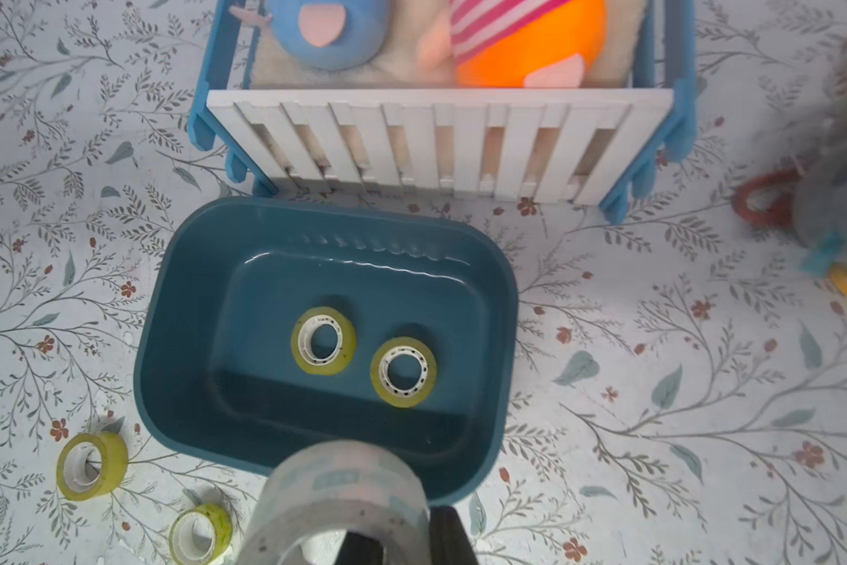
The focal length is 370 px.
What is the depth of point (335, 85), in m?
0.276
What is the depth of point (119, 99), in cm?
38.1
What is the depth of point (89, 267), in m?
0.351
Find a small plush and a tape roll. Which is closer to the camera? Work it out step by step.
Small plush: at (516, 42), depth ≈ 20.4 cm
Tape roll: at (92, 460), depth ≈ 31.6 cm
Compare the depths: 20.4 < 31.6
Closer to the camera: small plush
